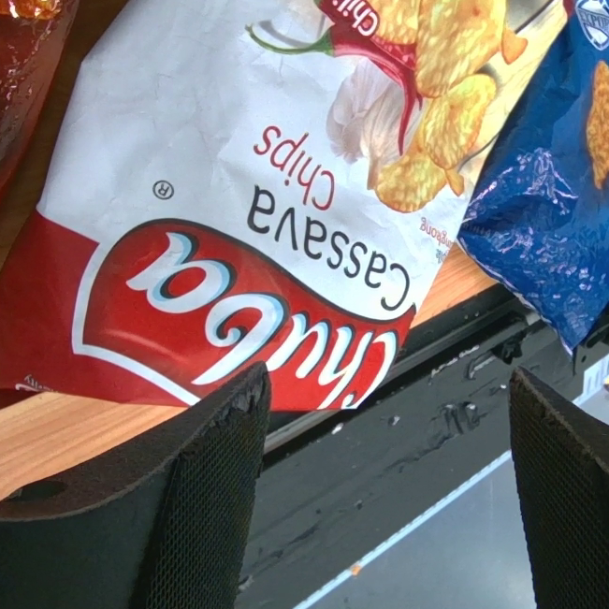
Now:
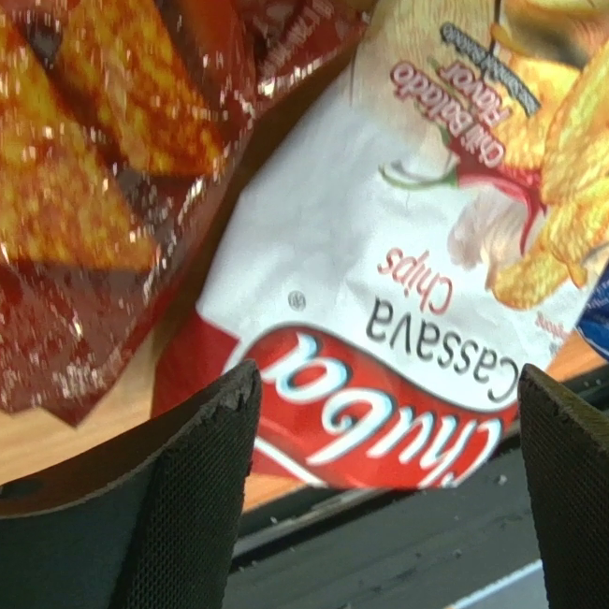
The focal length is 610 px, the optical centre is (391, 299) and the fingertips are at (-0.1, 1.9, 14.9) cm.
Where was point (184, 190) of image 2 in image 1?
[9, 43]
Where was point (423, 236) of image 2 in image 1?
[301, 112]
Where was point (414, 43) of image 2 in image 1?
out of view
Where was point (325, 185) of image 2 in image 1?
[185, 47]
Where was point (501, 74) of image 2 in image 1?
out of view
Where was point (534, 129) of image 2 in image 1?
out of view
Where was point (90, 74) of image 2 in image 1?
out of view
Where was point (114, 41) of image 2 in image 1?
out of view
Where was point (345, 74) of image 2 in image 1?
out of view
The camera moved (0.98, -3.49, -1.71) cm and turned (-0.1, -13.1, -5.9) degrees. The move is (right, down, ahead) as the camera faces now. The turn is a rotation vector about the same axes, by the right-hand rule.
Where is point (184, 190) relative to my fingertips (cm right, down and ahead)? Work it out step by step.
In image 1: (9, 43)
Lens distortion: small
With the camera's turn undone = (9, 43) rotated by (0.1, 13.1, 5.9) degrees = (205, 40)
Parallax in y = 40 - 190 = -150 px
Pixels from centre = 40 - 299 = -259 px
Depth = (focal length * move down - pixels from centre * move ahead) / parallax = (610 * (-3.49) - (-259) * (-1.71)) / (-150) = (-2128.9 - 442.89) / (-150) = -2571.79 / (-150) = 17.1 cm
Right of the camera = (x - centre x) * depth / focal length = (184 - 391) * 17.1 / 610 = -5.8 cm
Down from the camera = (y - centre y) * depth / focal length = (190 - 299) * 17.1 / 610 = -3.1 cm
Offset = (right, down, depth) - fingertips = (-5.8, -3.1, 17.1) - (-0.1, 1.9, 14.9) = (-5.7, -5.0, 2.2) cm
Between the fingers? no
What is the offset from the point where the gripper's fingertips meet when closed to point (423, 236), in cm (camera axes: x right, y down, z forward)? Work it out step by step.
In image 1: (301, 112)
Lens distortion: small
With the camera's turn undone = (301, 112) rotated by (0.1, 13.1, 5.9) degrees = (461, 110)
Parallax in y = 110 - 236 = -126 px
Pixels from centre = 110 - 299 = -189 px
Depth = (focal length * move down - pixels from centre * move ahead) / parallax = (610 * (-3.49) - (-189) * (-1.71)) / (-126) = (-2128.9 - 323.19) / (-126) = -2452.09 / (-126) = 19.5 cm
Right of the camera = (x - centre x) * depth / focal length = (423 - 391) * 19.5 / 610 = 1.0 cm
Down from the camera = (y - centre y) * depth / focal length = (236 - 299) * 19.5 / 610 = -2.0 cm
Offset = (right, down, depth) - fingertips = (1.0, -2.0, 19.5) - (-0.1, 1.9, 14.9) = (1.1, -3.9, 4.6) cm
Between the fingers? no
